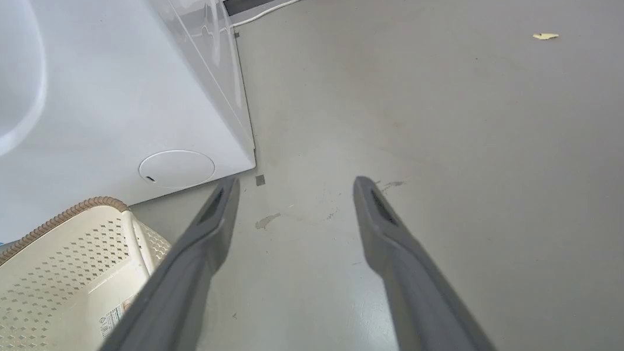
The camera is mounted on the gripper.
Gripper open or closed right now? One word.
Open
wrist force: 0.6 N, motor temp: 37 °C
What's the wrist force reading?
The wrist force reads 0.6 N.
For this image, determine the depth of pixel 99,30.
The scene depth at pixel 99,30 is 26.8 cm.
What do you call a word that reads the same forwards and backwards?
It's called a palindrome.
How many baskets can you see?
There is one basket.
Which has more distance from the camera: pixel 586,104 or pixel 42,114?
Of pixel 42,114 and pixel 586,104, the one farther from the camera is pixel 586,104.
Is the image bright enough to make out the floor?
Yes, the scene is evenly lit and the floor shows clearly.
